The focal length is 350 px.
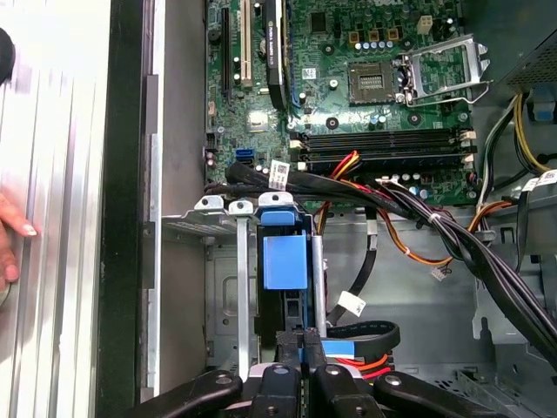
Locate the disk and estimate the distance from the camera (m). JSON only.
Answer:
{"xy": [284, 259], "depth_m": 0.170}

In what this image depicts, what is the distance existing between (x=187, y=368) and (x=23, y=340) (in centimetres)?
20.6

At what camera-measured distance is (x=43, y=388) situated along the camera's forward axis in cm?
32.9

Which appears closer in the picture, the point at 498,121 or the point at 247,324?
the point at 247,324

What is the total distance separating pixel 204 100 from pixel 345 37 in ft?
0.483

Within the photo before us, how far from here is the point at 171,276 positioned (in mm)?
234

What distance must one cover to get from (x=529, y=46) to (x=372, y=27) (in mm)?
136

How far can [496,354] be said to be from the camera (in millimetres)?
289

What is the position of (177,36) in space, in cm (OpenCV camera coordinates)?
(-7.6, -13.5, 26.3)

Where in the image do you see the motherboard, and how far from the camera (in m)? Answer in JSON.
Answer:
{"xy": [383, 78], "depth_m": 0.320}

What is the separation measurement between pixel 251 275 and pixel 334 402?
9.3 centimetres

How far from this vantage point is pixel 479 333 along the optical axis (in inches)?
9.74

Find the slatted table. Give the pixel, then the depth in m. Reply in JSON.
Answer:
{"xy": [62, 218], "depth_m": 0.351}

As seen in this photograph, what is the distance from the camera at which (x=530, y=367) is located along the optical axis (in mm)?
245

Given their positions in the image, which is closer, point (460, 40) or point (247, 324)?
point (247, 324)

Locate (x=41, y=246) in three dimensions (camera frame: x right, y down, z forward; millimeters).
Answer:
(-240, 35, 348)

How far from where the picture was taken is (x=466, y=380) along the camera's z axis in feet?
0.892

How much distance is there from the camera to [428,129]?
307 millimetres

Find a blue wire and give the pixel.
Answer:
(352, 347)

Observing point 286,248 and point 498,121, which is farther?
point 498,121

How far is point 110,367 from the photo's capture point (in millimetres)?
153
